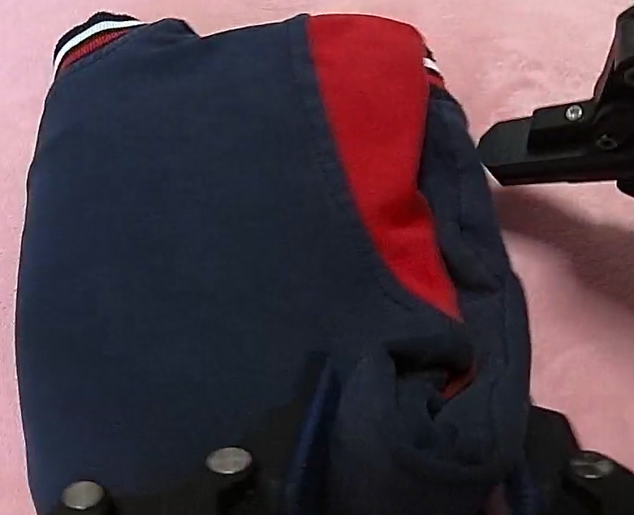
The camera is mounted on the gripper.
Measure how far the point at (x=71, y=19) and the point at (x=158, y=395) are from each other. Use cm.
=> approx 22.7 cm
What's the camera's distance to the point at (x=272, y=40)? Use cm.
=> The point at (x=272, y=40) sits about 12.8 cm away.
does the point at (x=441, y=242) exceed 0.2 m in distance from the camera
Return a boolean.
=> false
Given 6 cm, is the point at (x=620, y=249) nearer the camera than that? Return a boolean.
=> false
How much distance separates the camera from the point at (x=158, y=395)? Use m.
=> Roughly 0.107 m.
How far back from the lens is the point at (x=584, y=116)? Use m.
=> The camera is 0.105 m from the point at (x=584, y=116).
